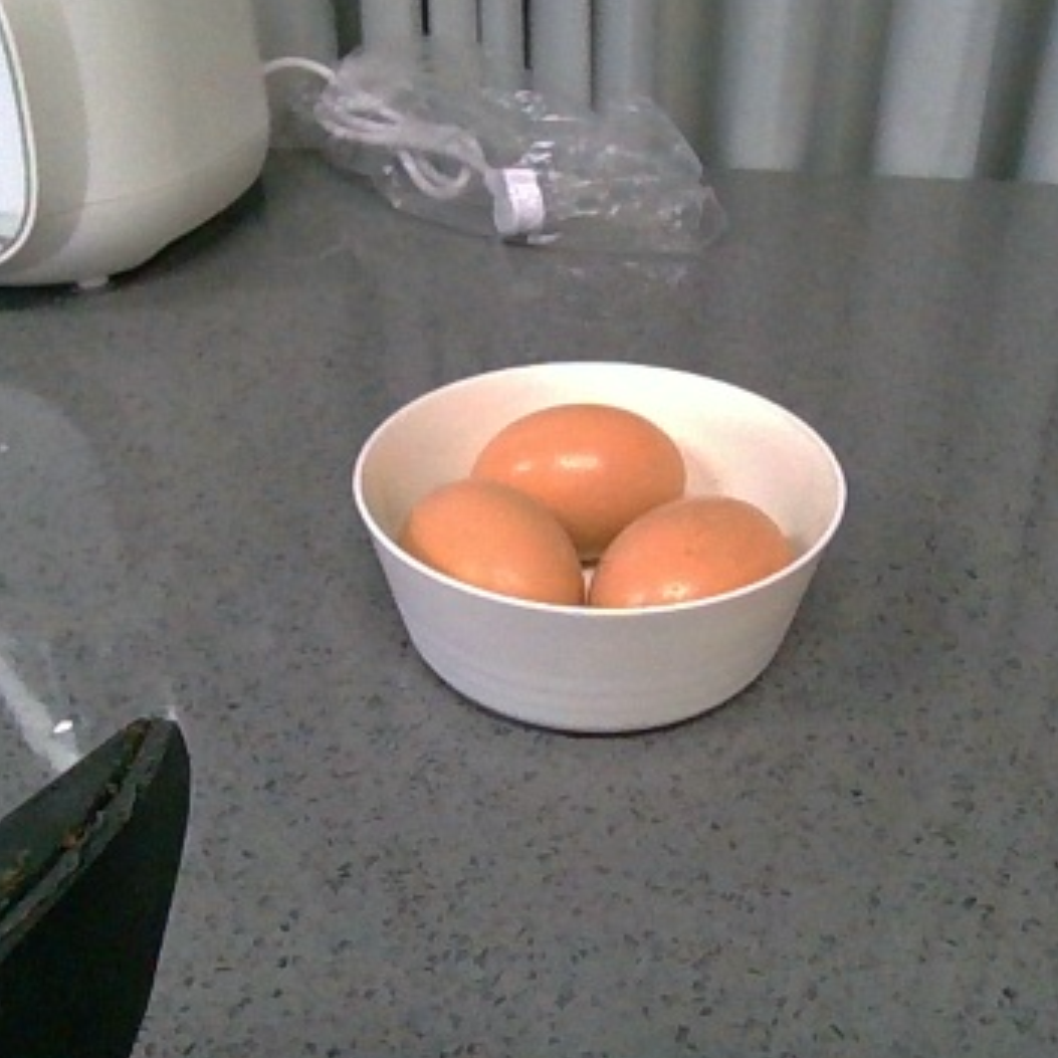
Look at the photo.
<question>The left gripper takes the egg at (x=691, y=550) and the right gripper takes the white bowl at (x=577, y=670), both held across their width. Which gripper is closed further, left arm or right arm?</question>
<answer>left arm</answer>
<question>The white bowl at (x=577, y=670) is bigger than the egg at (x=691, y=550) in real life: false or true?</question>
<answer>true</answer>
<question>Would a gripper starting at the right edge of the image have more or less risk of hitting the egg at (x=691, y=550) than one at the left edge?</question>
<answer>more</answer>
